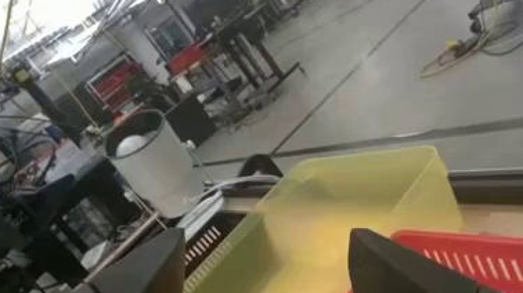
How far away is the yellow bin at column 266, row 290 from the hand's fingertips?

14.5 in

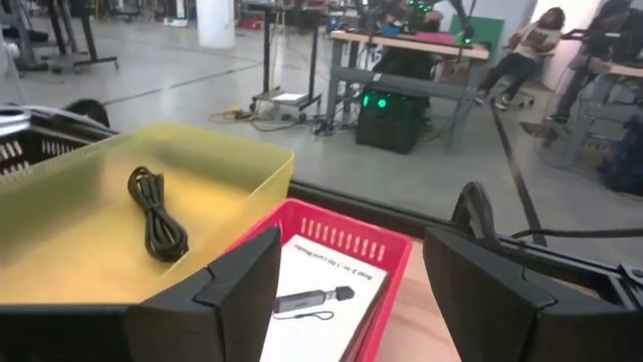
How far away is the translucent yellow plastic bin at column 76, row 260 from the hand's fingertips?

11.0 in

